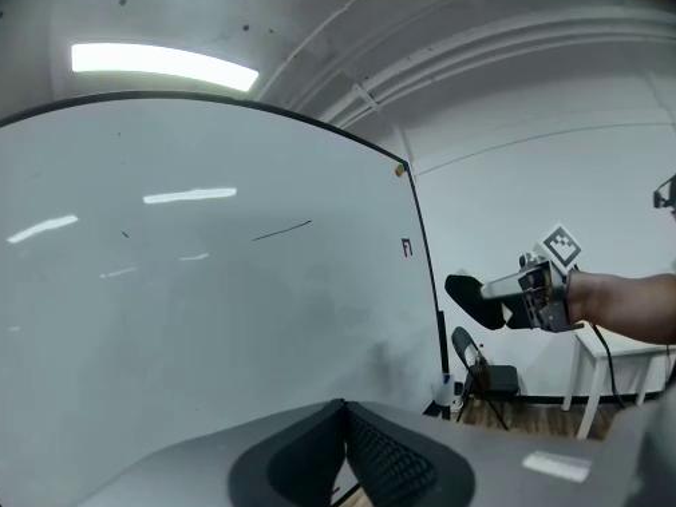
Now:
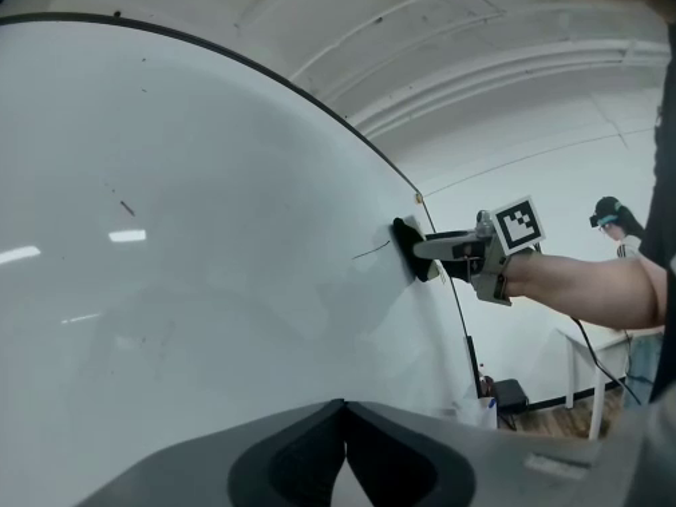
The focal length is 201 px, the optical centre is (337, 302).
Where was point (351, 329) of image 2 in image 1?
[236, 288]
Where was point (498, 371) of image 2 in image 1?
[498, 355]
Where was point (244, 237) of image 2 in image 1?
[171, 242]
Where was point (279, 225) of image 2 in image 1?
[192, 231]
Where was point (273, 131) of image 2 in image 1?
[199, 163]
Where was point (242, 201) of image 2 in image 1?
[172, 222]
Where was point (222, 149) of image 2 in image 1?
[162, 193]
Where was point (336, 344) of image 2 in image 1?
[221, 295]
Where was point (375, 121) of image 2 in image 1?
[393, 83]
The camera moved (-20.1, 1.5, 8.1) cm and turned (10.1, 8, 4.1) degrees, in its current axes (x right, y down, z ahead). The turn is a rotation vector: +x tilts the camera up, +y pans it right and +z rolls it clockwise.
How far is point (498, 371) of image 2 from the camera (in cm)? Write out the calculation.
Match in image 1: (498, 355)
Lens distortion: too large to triangulate
Estimated depth: about 143.4 cm
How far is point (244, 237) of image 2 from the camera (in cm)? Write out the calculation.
Match in image 1: (171, 242)
Lens distortion: too large to triangulate
Estimated depth: about 12.0 cm
